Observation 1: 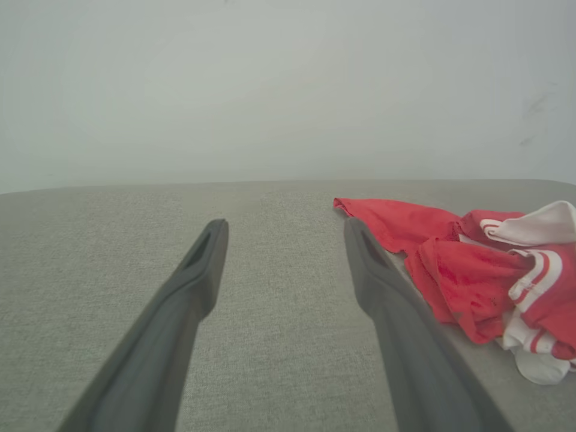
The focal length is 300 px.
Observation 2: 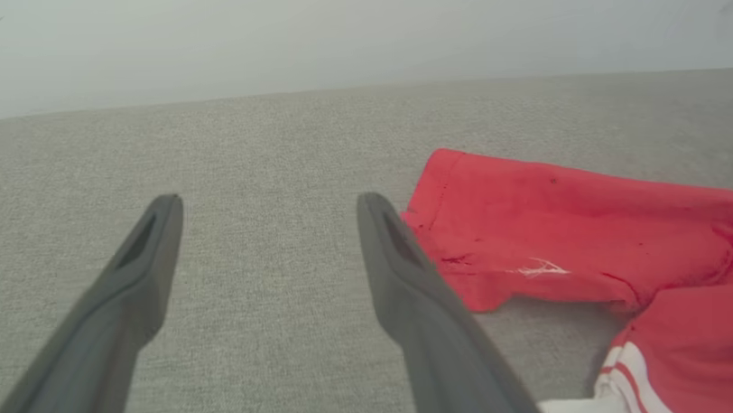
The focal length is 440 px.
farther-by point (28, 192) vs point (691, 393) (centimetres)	7
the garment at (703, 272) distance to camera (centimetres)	23
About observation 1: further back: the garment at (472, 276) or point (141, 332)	garment at (472, 276)
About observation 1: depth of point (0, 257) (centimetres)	28
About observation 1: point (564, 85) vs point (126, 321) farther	point (564, 85)
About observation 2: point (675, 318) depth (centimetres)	21
